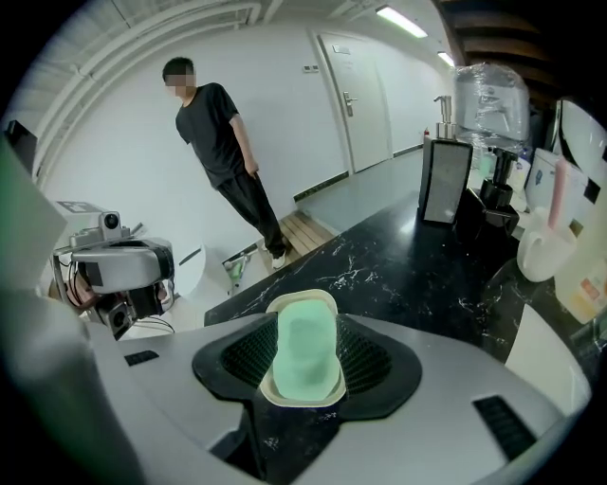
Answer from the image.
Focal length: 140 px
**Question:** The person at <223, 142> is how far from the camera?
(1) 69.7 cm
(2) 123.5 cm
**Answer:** 1

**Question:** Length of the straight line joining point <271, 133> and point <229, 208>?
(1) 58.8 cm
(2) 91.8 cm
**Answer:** 2

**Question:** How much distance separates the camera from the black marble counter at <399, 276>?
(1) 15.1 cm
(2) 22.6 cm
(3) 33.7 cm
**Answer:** 1

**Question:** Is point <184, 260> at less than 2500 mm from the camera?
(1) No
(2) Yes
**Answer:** 2

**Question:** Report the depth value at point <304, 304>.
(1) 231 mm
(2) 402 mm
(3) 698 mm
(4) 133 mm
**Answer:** 4

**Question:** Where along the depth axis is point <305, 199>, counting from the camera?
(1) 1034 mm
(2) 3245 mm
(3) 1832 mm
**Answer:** 3

